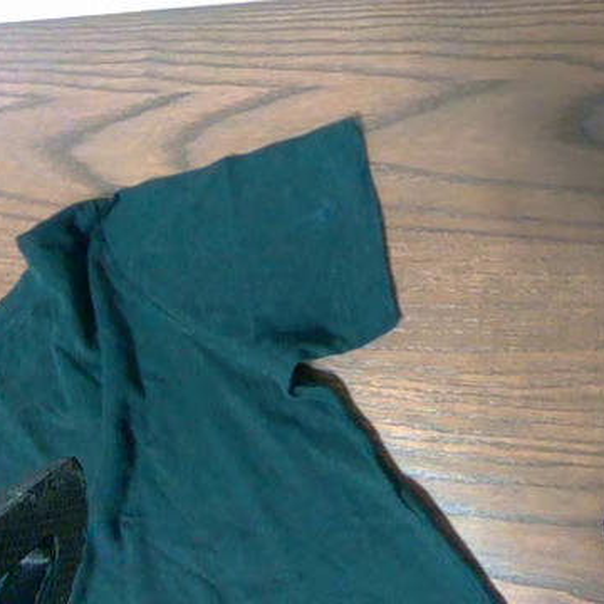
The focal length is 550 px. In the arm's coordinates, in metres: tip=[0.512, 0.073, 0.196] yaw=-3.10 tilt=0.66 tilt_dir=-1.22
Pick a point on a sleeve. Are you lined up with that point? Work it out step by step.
Sleeve: pixel (272, 235)
Spot straight below the gripper: (437, 438)
Error right in the picture: about -0.096 m
Error up in the picture: about 0.117 m
Picture right, in the arm's axes = (cos(yaw), sin(yaw)) = (cos(-3.10), sin(-3.10)) = (-0.999, -0.042)
Picture up, in the arm's axes = (-sin(yaw), cos(yaw)) = (0.042, -0.999)
Move = error right * picture right + error up * picture up = -0.096 * (-0.999, -0.042) + 0.117 * (0.042, -0.999) = (0.101, -0.113) m
Target = tip + move = (0.512, 0.073) + (0.101, -0.113) = (0.613, -0.040) m
Length of the move = sqrt(0.101^2 + (-0.113)^2) = 0.152 m
Lined up (within 0.02 m)? 0.152 >= 0.02, so no
